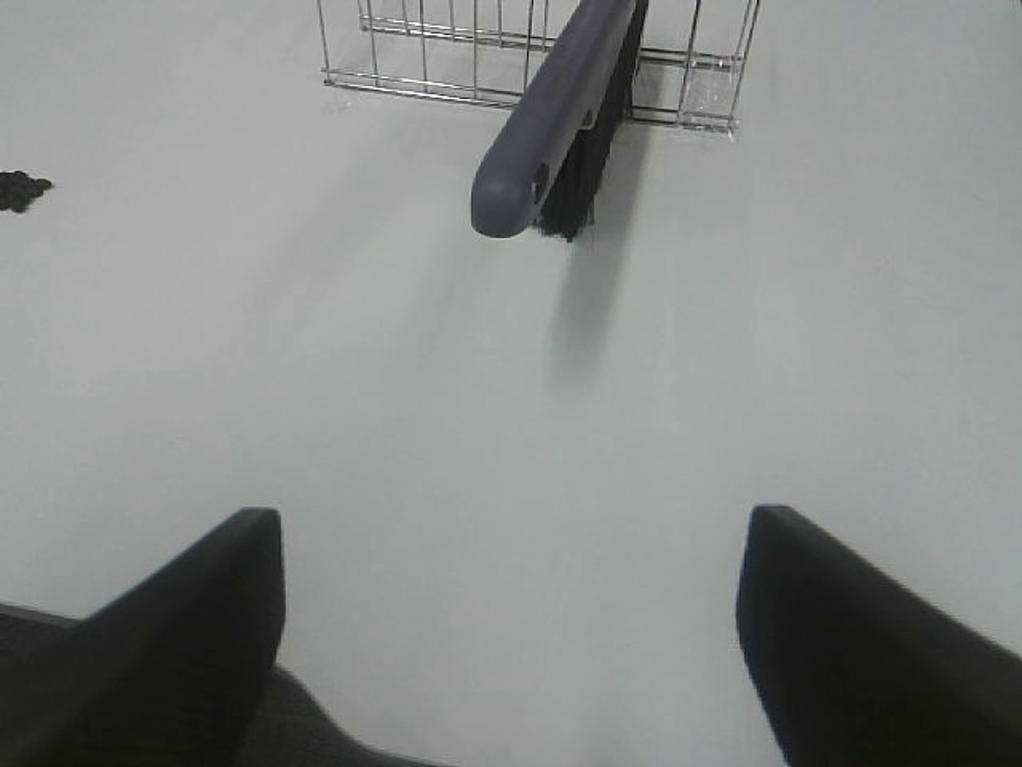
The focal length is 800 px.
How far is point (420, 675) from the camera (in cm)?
33.0
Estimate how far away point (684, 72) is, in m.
0.607
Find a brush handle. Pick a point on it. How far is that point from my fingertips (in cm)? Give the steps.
Where the fingertips would meet: at (512, 563), depth ≈ 12.0 cm
Brush handle: at (562, 99), depth ≈ 36.8 cm
Ahead = object depth − fingertip depth = 36.8 − 12.0 = 24.8 cm
Right of the fingertips ≈ 2.3 cm
Down from the fingertips ≈ -14.9 cm
Distance = √(ahead² + right² + down²) = √(24.8² + 2.3² + (-14.9)²) = 29.0 cm
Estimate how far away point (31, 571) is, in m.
0.354
